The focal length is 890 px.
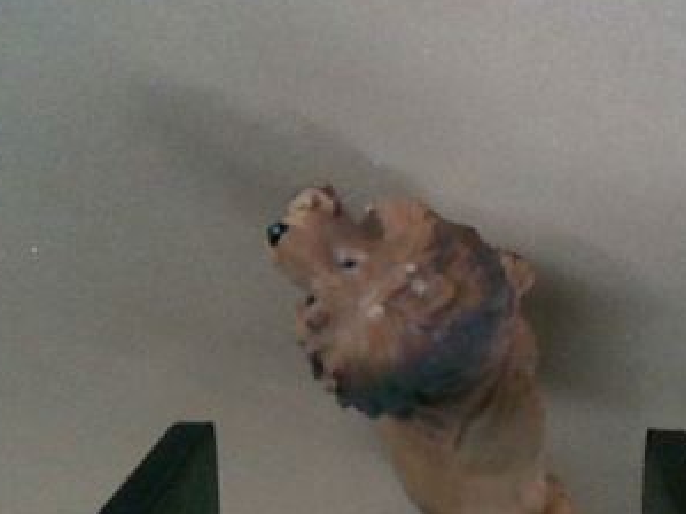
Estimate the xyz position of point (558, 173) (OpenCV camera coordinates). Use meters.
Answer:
(0.046, -0.018, 0.185)

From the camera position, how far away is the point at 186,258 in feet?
0.68

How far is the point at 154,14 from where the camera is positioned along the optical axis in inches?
7.55

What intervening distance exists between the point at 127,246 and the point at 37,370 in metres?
0.04

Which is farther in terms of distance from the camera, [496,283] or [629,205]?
[629,205]

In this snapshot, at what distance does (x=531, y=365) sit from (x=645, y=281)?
0.05 meters

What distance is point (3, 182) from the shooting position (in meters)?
0.21

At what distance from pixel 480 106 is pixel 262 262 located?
0.197ft

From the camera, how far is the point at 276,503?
0.729 feet

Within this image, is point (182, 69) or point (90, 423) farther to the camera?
point (90, 423)

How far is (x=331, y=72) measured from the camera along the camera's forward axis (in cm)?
18.8

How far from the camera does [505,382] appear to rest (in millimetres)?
144

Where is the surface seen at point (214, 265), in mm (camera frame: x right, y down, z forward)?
(-28, 1, 207)

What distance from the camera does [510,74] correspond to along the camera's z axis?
18.0 centimetres

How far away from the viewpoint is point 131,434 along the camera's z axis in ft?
0.73

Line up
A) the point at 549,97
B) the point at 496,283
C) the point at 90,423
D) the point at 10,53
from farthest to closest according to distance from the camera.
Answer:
the point at 90,423 > the point at 10,53 > the point at 549,97 > the point at 496,283

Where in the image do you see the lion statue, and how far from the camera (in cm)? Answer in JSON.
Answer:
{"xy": [434, 384], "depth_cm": 13.0}

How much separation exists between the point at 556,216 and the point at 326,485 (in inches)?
3.32
